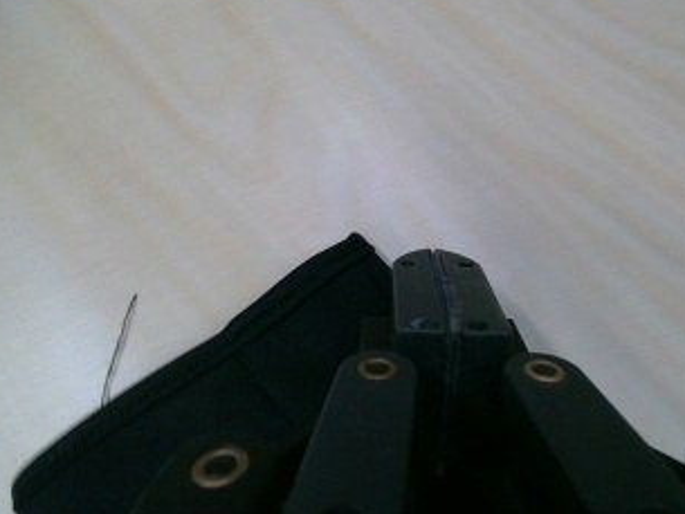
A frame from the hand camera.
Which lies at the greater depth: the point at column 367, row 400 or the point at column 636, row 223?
the point at column 636, row 223
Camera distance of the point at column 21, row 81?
approx. 156 millimeters
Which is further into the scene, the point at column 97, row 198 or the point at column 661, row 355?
the point at column 97, row 198
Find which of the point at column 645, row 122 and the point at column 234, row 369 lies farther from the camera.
the point at column 645, row 122
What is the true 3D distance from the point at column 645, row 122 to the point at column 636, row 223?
approx. 35 millimeters
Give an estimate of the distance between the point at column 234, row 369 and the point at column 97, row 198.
approx. 73 millimeters
